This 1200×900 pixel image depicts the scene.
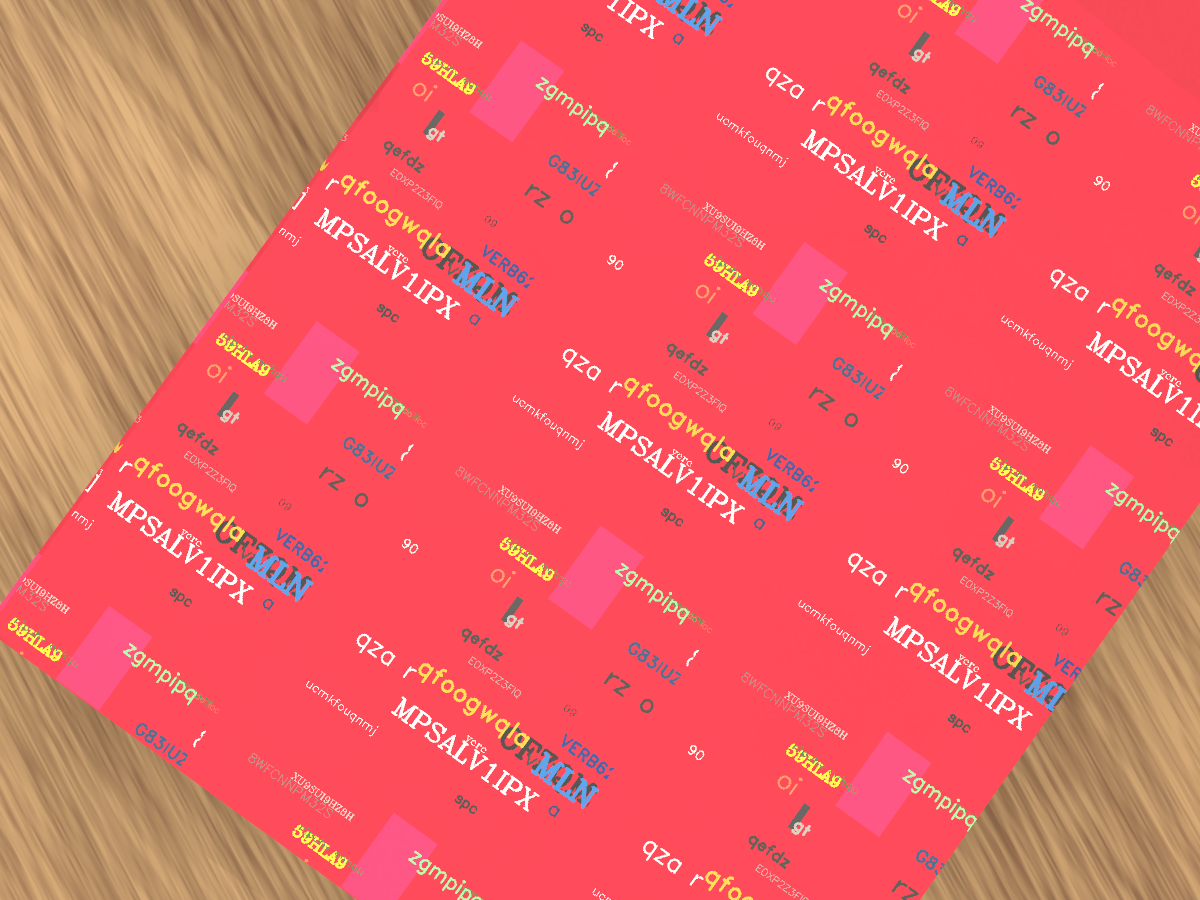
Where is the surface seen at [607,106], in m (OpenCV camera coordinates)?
(0.001, -0.063, 0.465)

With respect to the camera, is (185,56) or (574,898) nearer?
(574,898)

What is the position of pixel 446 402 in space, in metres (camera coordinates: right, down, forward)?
(-0.028, -0.009, 0.462)

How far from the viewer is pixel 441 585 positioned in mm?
460

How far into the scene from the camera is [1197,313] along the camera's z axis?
0.463m

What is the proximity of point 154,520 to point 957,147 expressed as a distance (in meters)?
0.160

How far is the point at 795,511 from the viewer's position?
46.1cm

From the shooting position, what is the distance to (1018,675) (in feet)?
1.505

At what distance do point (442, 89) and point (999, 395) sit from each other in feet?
0.378

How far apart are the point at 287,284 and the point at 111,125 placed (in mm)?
54

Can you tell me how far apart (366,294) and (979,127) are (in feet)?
0.379

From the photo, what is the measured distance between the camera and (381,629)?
0.459 metres

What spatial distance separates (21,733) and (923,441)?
177 millimetres

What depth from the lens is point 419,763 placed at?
18.03 inches

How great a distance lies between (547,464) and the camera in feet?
1.513

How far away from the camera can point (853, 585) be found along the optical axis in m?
0.460

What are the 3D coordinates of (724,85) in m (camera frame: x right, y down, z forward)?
(0.023, -0.066, 0.465)

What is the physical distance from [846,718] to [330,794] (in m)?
0.093

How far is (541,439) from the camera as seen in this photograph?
46.1cm
